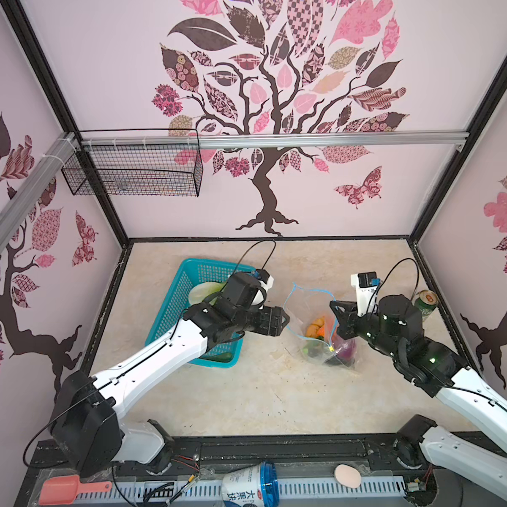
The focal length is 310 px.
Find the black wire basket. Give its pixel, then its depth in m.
(106, 162), 0.965 m
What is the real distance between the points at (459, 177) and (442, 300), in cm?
42.8
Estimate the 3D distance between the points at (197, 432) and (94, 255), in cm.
67.9
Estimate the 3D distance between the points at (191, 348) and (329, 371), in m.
0.520
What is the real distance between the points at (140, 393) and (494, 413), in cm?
53.6
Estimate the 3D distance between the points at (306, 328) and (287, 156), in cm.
56.5
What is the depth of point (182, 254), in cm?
120.9
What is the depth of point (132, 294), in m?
1.087
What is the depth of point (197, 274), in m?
1.062
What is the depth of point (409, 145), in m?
0.993
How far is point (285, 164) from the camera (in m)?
1.042
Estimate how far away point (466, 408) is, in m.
0.484
